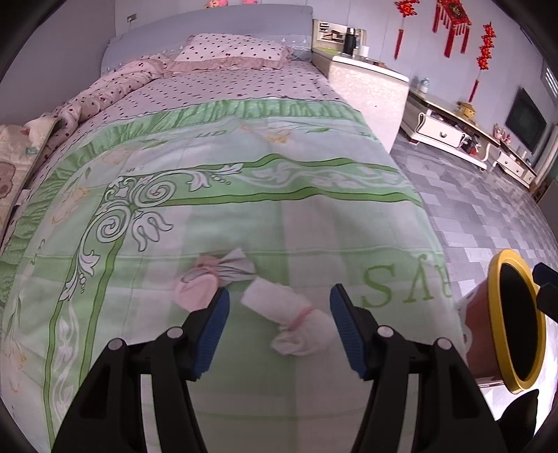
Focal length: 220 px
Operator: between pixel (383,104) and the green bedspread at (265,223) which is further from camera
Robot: Pixel (383,104) is the more distant one.
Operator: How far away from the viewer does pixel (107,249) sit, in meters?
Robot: 0.228 m.
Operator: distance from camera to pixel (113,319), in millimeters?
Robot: Roughly 173 mm.
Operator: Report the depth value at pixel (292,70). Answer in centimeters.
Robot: About 92.2 cm.
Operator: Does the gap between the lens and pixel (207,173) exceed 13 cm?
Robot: yes
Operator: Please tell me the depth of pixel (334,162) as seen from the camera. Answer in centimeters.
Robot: I'd say 33.4 cm.
